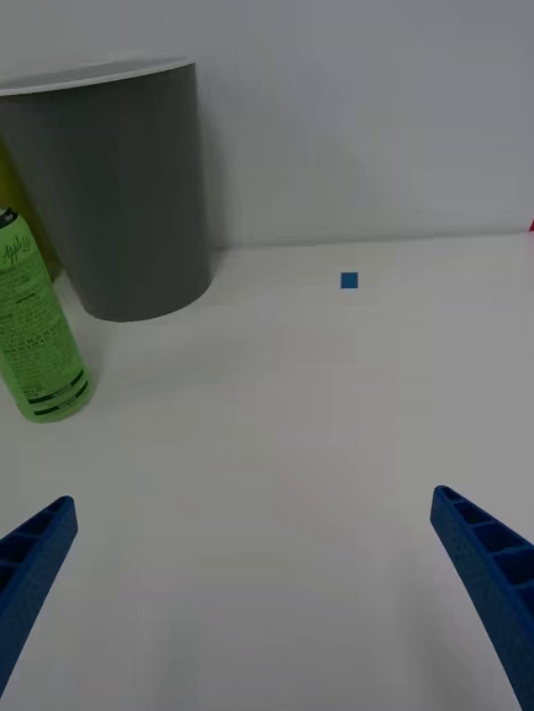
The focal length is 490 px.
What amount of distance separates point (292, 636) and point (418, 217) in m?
0.52

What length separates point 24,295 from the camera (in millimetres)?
336

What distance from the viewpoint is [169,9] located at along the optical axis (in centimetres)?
50.1

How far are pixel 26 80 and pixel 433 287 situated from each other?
0.48 metres

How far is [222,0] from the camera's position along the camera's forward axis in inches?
19.48

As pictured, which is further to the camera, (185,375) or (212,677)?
(185,375)

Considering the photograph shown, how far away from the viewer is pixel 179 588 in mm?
272

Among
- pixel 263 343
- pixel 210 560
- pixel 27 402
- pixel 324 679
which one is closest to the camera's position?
pixel 324 679

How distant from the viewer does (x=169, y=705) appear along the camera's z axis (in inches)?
8.79

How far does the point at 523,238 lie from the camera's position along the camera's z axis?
0.60m

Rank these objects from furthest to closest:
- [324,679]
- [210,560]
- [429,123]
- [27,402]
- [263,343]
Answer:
[429,123] > [263,343] > [27,402] > [210,560] > [324,679]

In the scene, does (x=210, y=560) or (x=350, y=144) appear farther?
(x=350, y=144)

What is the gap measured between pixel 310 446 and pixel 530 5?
1.589 ft

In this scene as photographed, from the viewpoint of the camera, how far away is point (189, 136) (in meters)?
0.46

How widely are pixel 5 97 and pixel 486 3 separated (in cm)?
45.7

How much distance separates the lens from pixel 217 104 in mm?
553

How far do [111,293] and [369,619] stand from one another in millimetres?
387

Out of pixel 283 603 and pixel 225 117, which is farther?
pixel 225 117

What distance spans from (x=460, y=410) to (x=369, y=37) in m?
0.40

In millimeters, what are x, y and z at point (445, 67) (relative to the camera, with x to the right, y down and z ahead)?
(188, -305, 520)

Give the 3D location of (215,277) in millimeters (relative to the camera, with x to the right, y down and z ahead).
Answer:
(-63, -94, 589)

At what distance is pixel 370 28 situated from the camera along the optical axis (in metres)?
0.50

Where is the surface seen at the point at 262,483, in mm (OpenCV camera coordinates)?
(-4, 87, 328)
